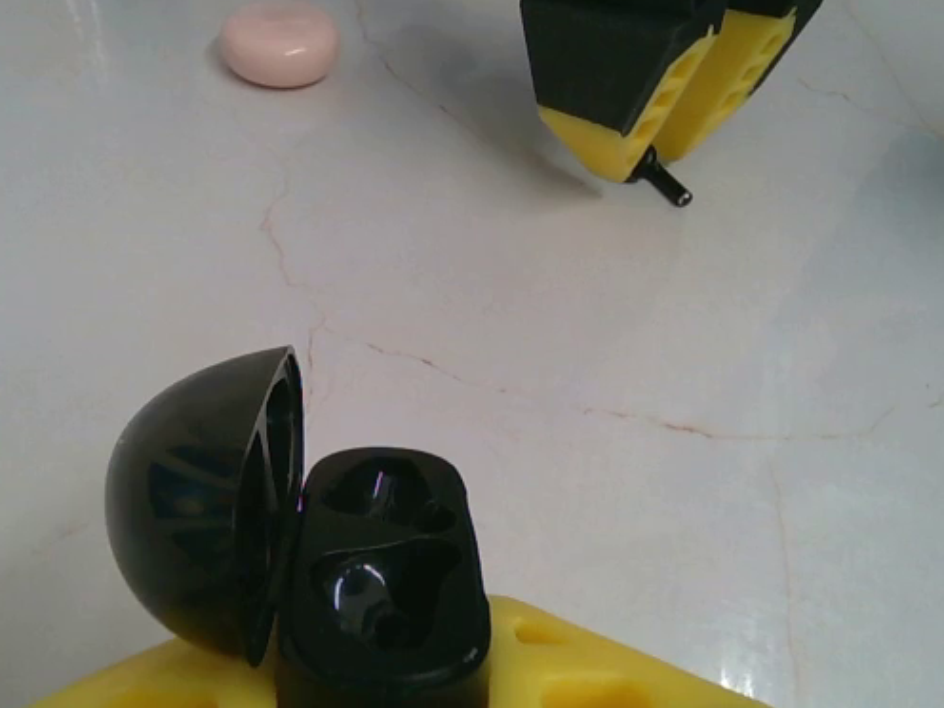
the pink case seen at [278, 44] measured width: 5.0 cm
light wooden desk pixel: Not in frame
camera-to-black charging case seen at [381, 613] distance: 7.7 cm
